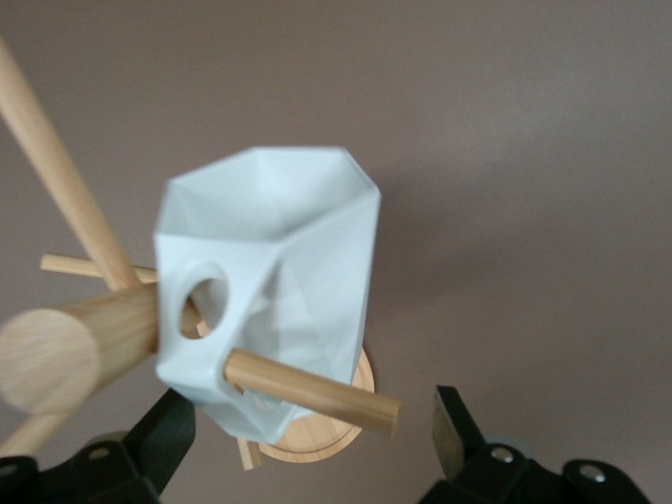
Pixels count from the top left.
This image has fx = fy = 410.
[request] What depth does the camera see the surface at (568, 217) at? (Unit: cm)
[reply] Seen from the camera, the surface at (568, 217) lies at a depth of 39.5 centimeters.
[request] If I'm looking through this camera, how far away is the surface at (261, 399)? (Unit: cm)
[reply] The surface at (261, 399) lies at roughly 13.4 centimeters from the camera.
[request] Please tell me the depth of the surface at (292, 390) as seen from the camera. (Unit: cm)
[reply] The estimated depth of the surface at (292, 390) from the camera is 11.2 centimeters.
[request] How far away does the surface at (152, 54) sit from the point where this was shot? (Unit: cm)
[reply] In camera coordinates, the surface at (152, 54) has a depth of 37.0 centimeters.
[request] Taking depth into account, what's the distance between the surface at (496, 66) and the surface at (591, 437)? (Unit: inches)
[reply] The real-world distance between the surface at (496, 66) and the surface at (591, 437) is approximately 14.9 inches.
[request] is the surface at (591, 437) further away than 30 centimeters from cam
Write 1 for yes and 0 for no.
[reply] 1
